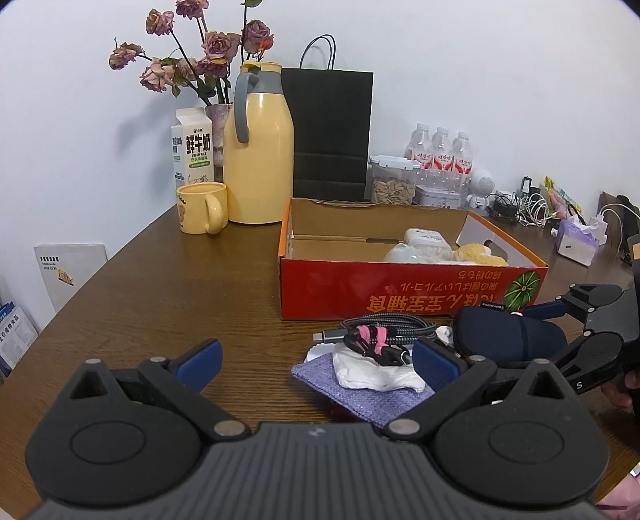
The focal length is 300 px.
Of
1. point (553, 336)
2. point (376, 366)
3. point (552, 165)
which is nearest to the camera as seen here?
point (376, 366)

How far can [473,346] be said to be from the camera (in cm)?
23.7

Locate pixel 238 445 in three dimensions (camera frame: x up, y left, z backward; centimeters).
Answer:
(-3.7, 1.7, -5.3)

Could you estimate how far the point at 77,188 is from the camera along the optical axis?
2.365 ft

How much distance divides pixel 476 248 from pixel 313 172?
41.4 centimetres

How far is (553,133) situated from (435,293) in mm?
924

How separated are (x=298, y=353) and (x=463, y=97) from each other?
810mm

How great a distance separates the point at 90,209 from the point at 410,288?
98.4 cm

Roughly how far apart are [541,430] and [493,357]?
0.209 meters

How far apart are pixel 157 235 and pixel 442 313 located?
48.5 centimetres

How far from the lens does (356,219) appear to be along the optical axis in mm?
487

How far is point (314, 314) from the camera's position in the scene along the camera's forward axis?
11.75 inches

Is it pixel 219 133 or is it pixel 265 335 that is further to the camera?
pixel 219 133

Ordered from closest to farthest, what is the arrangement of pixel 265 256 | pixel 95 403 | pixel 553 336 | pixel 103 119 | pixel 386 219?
pixel 95 403, pixel 553 336, pixel 265 256, pixel 386 219, pixel 103 119

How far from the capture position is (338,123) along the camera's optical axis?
1.994ft

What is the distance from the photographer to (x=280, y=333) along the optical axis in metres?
0.287

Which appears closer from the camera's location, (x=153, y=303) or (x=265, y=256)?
(x=153, y=303)

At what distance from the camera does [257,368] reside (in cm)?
24.4

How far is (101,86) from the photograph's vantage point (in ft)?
1.930

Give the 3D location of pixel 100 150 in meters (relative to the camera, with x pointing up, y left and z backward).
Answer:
(0.354, 0.660, -0.680)

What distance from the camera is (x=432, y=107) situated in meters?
0.685

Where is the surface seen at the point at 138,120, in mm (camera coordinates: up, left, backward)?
(413, 505, -658)

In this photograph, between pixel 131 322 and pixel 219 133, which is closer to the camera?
pixel 131 322
